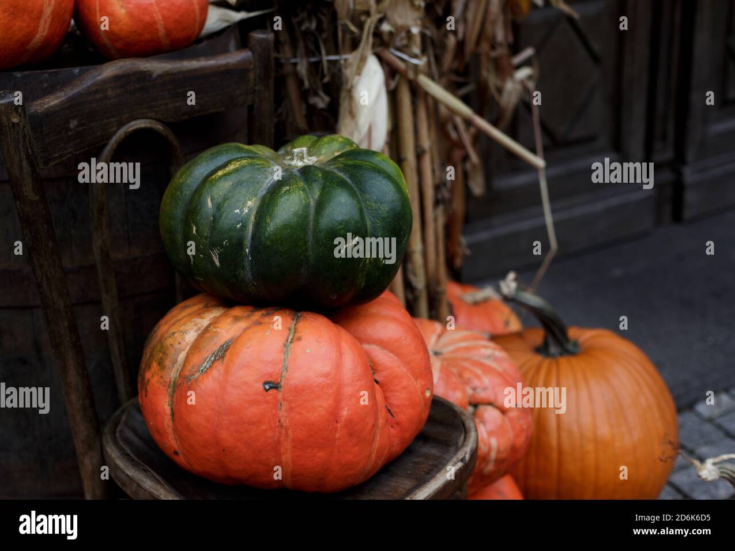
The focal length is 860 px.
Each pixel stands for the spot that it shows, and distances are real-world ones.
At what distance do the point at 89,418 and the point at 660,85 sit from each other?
3557 millimetres

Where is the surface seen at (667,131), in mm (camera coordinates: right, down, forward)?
(1576, -759, 4532)

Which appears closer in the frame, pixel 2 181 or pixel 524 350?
pixel 2 181

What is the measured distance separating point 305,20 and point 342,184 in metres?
0.93

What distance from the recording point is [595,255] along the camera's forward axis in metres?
4.44

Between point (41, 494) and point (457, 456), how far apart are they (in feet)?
3.36

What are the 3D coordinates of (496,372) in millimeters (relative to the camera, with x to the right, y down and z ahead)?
(349, 262, 2341)

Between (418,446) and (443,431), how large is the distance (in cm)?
8

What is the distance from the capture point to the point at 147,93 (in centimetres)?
186

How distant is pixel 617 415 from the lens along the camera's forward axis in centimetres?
255

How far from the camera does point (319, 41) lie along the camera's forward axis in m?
2.46

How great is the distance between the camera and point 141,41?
1964 mm

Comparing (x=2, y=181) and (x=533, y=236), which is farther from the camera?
(x=533, y=236)

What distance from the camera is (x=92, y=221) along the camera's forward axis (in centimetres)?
185

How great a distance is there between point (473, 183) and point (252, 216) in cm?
165

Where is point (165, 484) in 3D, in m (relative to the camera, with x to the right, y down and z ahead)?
(-0.40, 0.41, 1.69)

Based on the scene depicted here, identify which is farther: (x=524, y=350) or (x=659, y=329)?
(x=659, y=329)

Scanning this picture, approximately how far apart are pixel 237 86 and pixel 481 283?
7.56 ft

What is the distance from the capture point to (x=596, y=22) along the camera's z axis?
413cm

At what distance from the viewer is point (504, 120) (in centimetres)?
308

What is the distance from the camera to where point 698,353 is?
3.58 metres
